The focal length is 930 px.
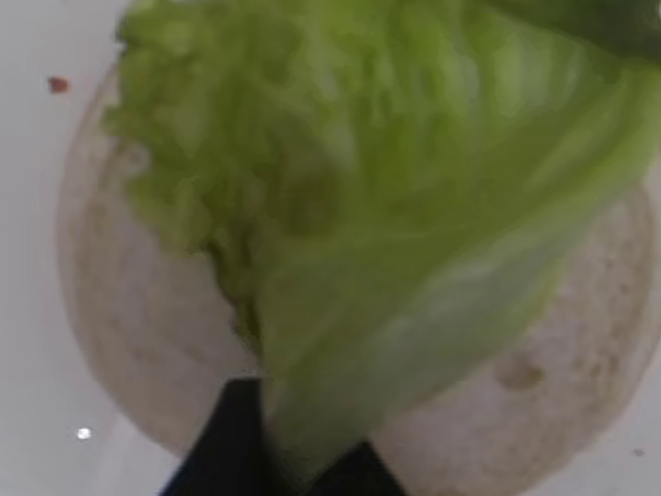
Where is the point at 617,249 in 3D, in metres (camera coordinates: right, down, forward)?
(0.041, 0.000, 0.137)

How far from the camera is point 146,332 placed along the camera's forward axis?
0.480ft

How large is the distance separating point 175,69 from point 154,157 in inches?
0.50

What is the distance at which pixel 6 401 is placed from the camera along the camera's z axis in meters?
0.17

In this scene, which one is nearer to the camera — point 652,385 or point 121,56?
point 121,56

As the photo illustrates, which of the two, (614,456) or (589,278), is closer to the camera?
(589,278)

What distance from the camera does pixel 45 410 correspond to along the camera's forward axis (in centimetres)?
17.0

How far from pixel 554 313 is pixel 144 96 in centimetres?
6.8

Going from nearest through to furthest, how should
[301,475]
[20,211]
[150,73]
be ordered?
1. [301,475]
2. [150,73]
3. [20,211]

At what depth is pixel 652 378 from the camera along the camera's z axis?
0.16 m

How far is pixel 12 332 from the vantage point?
163mm

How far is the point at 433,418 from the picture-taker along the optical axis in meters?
0.15

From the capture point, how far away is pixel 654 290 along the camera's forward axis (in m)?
0.14

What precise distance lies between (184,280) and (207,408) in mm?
24

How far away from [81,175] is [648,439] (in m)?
0.11

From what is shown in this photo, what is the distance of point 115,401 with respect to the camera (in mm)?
154

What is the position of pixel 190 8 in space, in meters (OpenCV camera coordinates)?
(-0.020, -0.034, 0.132)
